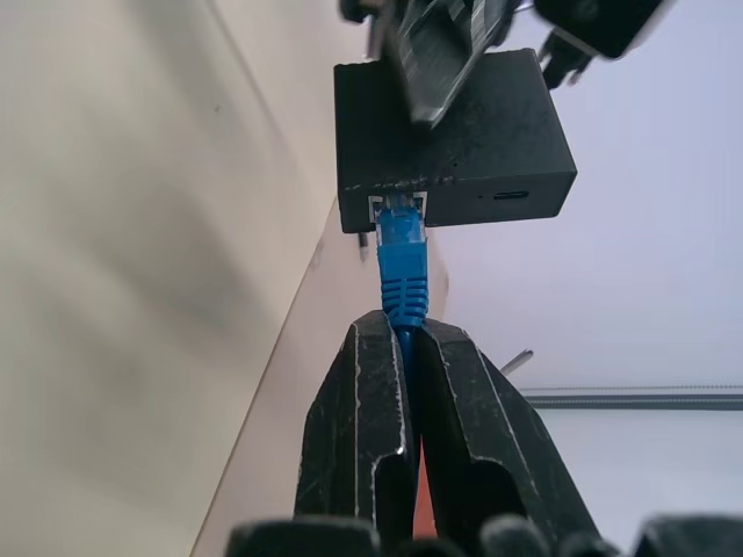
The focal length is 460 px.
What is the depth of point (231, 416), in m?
0.219
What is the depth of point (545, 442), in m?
0.062
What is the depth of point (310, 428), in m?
0.066
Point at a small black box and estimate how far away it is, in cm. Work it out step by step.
Location: (496, 163)
Edges: (337, 149), (562, 131)
Span in the image = sqrt((562 - 337)^2 + (149 - 131)^2) = 226 px
Physical span ≈ 5.6 cm
Distance from the camera = focal length * physical span / span in the image = 460 * 5.6 / 226 = 11.4 cm
